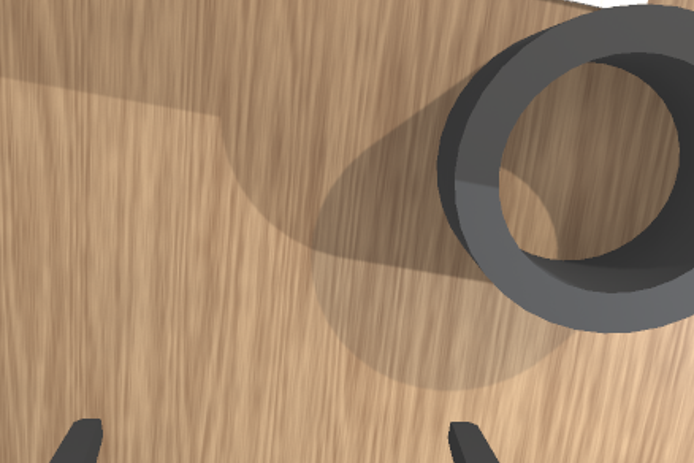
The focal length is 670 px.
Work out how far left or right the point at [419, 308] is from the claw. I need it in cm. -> Right 5.9 centimeters
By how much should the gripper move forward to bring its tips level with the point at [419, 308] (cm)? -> 11.4 centimeters
